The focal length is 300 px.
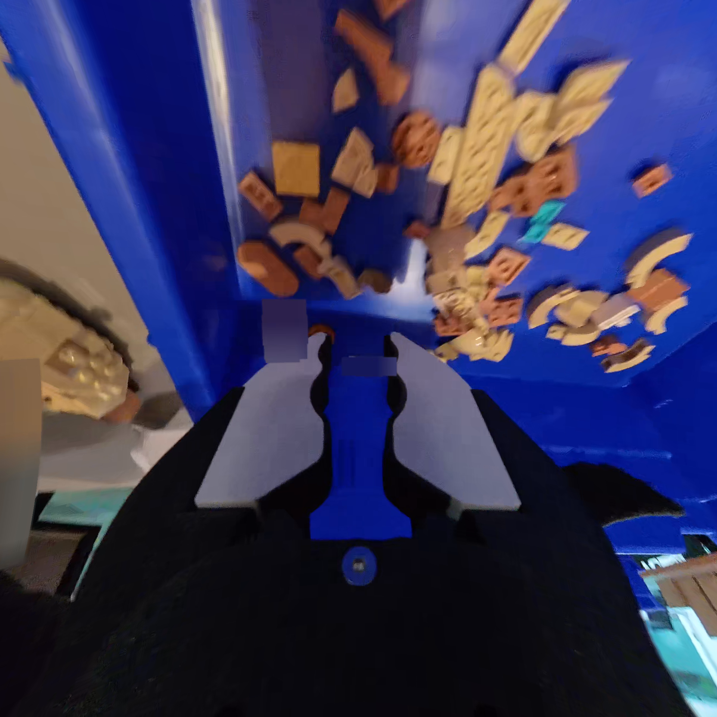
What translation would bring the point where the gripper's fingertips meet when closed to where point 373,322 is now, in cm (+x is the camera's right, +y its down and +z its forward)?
(0.9, -1.1, 2.4)

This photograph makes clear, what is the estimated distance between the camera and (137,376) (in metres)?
0.202

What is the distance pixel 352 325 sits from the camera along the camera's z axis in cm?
16.9

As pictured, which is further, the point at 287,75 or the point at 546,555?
the point at 287,75

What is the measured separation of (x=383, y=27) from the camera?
0.086 m

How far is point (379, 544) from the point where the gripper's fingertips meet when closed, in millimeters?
101

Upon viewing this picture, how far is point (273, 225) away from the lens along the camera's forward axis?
0.123 metres

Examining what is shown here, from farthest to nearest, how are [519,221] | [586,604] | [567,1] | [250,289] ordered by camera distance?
[250,289]
[519,221]
[567,1]
[586,604]

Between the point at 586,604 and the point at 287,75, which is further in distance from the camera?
the point at 287,75

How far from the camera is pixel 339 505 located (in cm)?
14.5

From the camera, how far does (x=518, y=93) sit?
97 millimetres

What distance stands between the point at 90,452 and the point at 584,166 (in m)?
0.403

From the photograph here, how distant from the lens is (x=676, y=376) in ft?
0.612

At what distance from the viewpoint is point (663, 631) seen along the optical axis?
4.127 metres

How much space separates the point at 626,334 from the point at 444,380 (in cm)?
15.2

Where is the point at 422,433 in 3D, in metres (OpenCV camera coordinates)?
(0.017, 0.020, 0.079)

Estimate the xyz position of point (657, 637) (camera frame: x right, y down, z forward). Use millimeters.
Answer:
(4189, 3902, 4210)

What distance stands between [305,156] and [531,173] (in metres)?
0.081

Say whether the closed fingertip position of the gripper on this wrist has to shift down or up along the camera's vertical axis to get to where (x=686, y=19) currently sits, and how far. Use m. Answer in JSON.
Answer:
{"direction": "up", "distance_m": 0.087}

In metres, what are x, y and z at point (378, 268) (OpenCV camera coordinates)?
(0.009, -0.043, 0.143)

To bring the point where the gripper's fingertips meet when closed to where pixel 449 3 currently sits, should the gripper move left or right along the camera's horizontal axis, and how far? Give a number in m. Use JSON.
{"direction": "right", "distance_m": 0.025}

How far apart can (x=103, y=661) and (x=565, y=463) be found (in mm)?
205

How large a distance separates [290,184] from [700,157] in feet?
0.495

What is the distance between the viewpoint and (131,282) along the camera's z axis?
0.300 ft

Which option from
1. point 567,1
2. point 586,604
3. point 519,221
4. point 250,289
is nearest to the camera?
point 586,604

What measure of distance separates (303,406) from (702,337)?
0.234m

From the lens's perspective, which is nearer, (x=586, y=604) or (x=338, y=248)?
(x=586, y=604)
